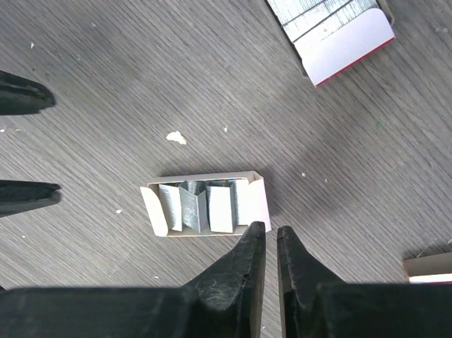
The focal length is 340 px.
The actual length of the box @ x=249, y=181 is close to 2.5 inches.
The true width of the box @ x=249, y=181 is 1.3 inches.
